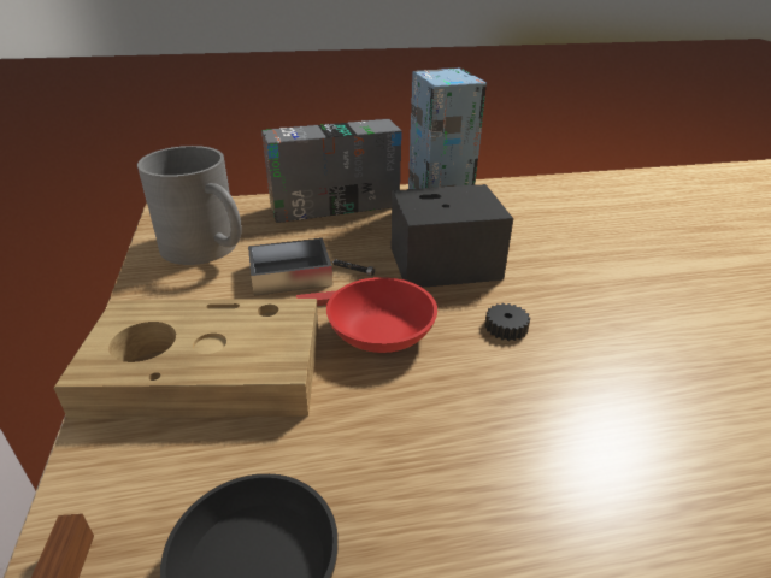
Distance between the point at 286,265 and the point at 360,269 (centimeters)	7.3 centimeters
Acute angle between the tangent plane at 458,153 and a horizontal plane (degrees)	90 deg
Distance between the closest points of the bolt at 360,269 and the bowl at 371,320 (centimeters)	4.3 centimeters
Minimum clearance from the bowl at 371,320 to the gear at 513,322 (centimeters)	4.4 centimeters
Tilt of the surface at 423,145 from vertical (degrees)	0 deg
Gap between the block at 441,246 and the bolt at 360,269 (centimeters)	2.4 centimeters
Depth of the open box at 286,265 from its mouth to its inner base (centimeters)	1.8 centimeters
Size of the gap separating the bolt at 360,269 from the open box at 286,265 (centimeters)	0.6 centimeters
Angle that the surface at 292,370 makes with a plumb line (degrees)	90 deg
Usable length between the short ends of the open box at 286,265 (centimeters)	6.5 centimeters
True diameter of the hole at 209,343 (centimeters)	2.3 centimeters
